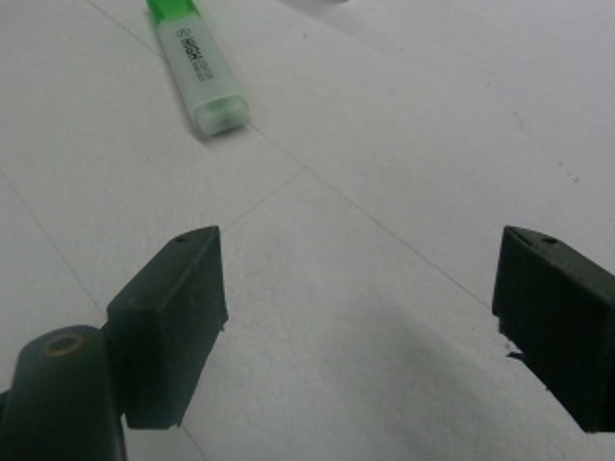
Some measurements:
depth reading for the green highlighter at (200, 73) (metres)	0.188
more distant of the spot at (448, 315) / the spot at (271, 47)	spot at (271, 47)
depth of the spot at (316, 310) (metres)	0.143
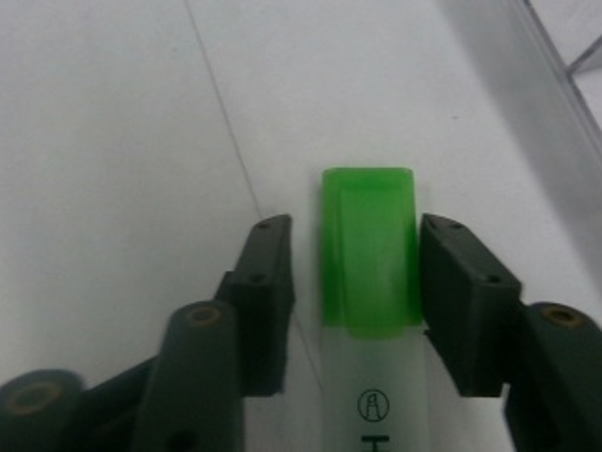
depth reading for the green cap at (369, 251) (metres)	0.098
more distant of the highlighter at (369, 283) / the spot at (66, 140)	spot at (66, 140)
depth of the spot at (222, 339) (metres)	0.062
